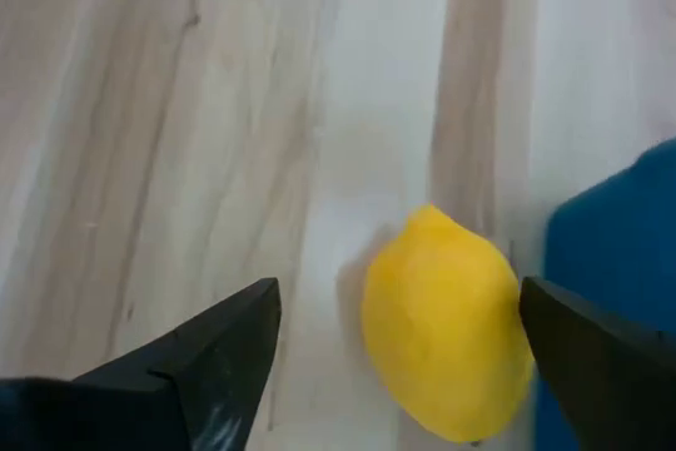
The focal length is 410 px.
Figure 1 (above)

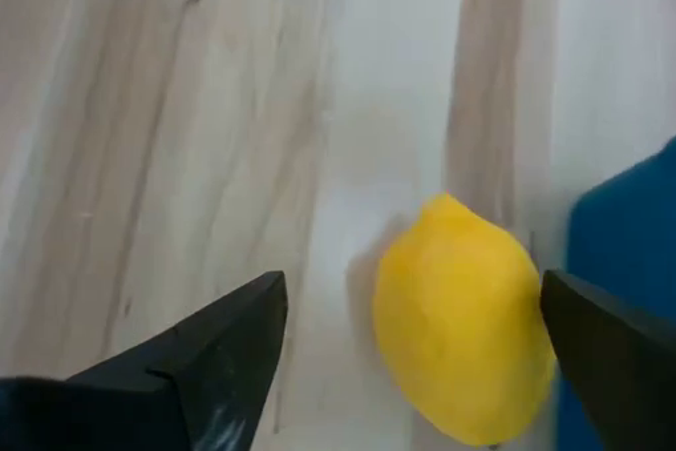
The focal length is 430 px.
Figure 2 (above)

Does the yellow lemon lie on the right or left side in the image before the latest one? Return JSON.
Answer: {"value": "right"}
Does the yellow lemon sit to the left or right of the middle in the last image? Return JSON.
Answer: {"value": "right"}
